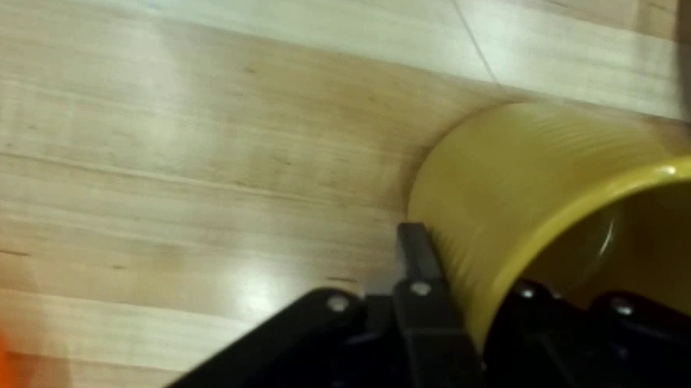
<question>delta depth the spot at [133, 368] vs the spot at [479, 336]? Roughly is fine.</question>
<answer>About 10 cm.</answer>
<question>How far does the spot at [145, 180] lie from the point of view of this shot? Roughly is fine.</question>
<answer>About 20 cm.</answer>
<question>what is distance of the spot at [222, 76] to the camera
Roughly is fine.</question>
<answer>About 19 cm.</answer>
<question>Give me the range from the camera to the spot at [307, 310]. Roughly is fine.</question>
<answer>About 12 cm.</answer>
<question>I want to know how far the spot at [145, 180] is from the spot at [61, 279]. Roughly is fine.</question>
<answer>About 5 cm.</answer>
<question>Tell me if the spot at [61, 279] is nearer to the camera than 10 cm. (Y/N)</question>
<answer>N.</answer>
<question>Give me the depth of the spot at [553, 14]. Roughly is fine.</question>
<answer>About 20 cm.</answer>
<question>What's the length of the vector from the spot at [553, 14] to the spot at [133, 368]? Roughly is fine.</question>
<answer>About 20 cm.</answer>
